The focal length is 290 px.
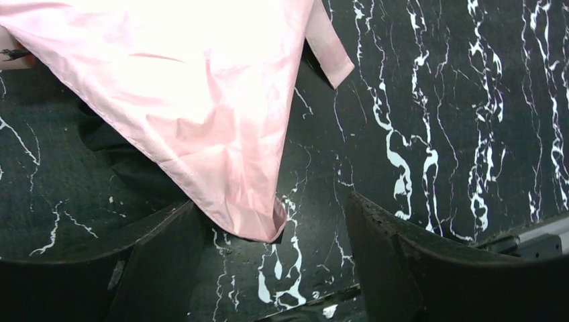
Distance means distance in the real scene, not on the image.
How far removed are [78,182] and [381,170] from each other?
24.0cm

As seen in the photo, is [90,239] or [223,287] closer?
[90,239]

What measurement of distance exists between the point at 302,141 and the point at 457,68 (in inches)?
7.92

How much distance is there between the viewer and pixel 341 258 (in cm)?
25.5

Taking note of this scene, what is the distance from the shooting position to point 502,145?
332mm

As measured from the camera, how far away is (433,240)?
9.1cm

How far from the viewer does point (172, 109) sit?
0.417 ft

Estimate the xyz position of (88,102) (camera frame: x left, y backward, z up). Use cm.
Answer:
(7.9, -11.9, 2.6)

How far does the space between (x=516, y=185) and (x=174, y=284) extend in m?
0.40

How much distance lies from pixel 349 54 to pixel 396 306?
0.23m

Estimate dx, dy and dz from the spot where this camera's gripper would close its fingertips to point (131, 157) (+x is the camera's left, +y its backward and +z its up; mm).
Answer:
(80, -12, 21)

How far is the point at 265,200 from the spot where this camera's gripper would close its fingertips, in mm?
5

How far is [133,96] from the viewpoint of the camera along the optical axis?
0.397ft

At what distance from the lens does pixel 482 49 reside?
0.32 meters

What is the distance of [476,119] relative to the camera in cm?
31.7

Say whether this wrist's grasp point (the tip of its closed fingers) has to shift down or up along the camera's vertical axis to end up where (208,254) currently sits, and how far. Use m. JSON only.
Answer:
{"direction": "down", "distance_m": 0.049}

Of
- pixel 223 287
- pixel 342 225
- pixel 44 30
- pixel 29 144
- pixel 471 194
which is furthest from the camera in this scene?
pixel 471 194

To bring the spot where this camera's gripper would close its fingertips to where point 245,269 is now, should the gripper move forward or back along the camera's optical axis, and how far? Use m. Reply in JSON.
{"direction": "forward", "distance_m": 0.075}

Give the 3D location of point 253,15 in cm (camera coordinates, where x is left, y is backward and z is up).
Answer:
(1.3, -14.5, 7.5)

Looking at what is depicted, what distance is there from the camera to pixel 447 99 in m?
0.30

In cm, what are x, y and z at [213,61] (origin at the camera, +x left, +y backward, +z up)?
(3.1, -13.7, 4.8)

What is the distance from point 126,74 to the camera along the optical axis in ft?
0.40

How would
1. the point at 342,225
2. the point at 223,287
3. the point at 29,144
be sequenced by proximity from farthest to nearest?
1. the point at 342,225
2. the point at 223,287
3. the point at 29,144

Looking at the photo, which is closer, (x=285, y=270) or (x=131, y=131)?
(x=131, y=131)

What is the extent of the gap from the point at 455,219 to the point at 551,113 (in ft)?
0.69

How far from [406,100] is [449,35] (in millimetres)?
96

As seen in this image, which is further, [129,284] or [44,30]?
[44,30]
